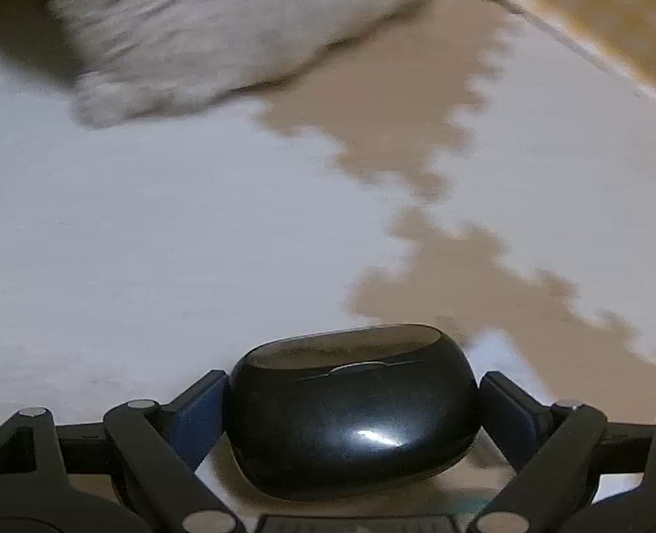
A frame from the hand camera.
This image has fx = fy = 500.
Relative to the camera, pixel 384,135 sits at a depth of 26.4 cm.
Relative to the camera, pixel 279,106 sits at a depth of 25.5 cm.
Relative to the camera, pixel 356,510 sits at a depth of 16.4 cm.
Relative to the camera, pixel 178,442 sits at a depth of 10.9 cm.
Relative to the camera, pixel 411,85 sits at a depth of 29.3 cm.
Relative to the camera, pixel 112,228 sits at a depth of 19.8 cm.
